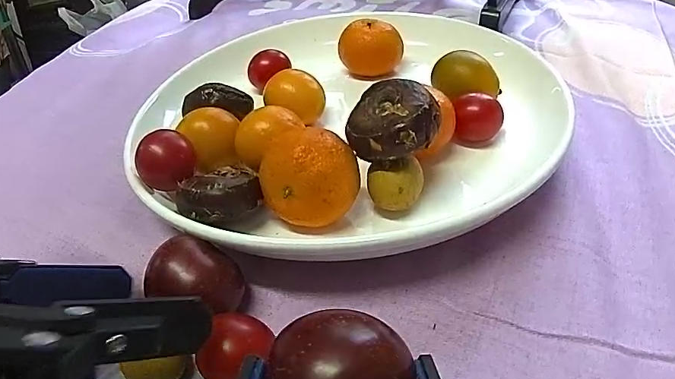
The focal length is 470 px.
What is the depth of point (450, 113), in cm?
22.4
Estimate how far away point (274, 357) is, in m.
0.113
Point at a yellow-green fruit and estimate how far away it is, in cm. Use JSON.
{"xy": [394, 183], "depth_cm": 20.0}
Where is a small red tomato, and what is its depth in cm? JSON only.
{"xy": [238, 337], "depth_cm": 16.2}
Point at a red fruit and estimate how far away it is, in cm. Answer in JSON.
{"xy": [339, 371], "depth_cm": 10.3}
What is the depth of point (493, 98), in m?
0.236
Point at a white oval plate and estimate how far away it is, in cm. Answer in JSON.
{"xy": [474, 187], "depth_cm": 22.3}
